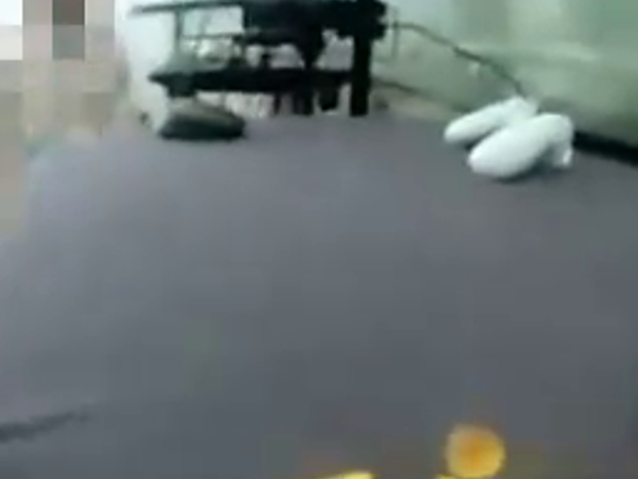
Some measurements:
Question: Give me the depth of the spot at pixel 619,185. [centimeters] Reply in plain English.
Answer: The estimated depth of the spot at pixel 619,185 from the camera is 42 cm.

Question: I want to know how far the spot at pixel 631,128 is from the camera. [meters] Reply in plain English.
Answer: The distance between the lens and the spot at pixel 631,128 is 0.63 m.

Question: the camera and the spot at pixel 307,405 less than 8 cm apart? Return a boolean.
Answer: False

